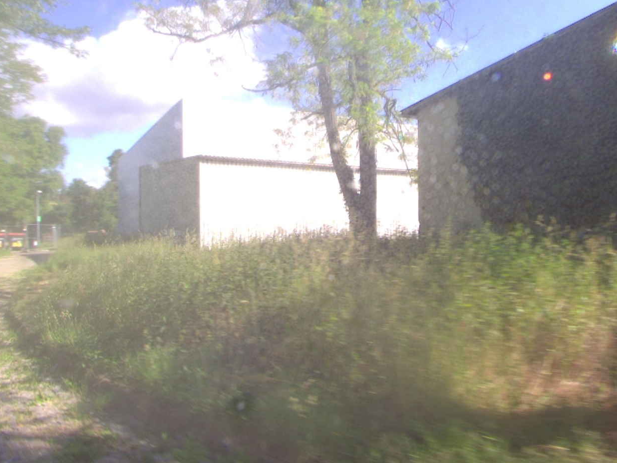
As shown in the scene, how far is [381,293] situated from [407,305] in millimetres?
267

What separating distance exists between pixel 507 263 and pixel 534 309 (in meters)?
1.03

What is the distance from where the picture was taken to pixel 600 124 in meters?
8.96

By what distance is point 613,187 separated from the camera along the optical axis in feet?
27.8

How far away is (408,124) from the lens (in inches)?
611

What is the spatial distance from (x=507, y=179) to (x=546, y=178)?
46.2 inches

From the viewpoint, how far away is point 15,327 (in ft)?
27.7

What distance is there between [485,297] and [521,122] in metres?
7.70

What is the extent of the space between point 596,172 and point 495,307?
6.51 meters

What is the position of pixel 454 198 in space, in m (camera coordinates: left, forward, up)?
(-3.72, 12.44, 0.81)

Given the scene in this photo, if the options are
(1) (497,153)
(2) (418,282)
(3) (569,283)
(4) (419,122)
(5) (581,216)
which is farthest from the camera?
(4) (419,122)

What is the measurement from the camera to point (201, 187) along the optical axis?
815 inches

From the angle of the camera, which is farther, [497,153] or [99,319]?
[497,153]

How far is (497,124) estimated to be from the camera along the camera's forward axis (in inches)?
435

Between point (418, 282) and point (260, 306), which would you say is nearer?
point (418, 282)

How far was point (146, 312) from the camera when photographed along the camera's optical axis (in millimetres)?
5655

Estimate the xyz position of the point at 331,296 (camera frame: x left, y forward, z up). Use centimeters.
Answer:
(-18, 386, -49)

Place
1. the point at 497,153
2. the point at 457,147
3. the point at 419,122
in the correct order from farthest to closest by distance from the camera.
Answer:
1. the point at 419,122
2. the point at 457,147
3. the point at 497,153

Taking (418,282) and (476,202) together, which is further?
(476,202)

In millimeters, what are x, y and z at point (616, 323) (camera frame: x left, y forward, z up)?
(-2727, 4303, -782)

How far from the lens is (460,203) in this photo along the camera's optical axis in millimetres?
12218

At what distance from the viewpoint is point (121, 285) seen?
23.5 feet

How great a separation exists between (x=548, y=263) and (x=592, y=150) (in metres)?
5.56
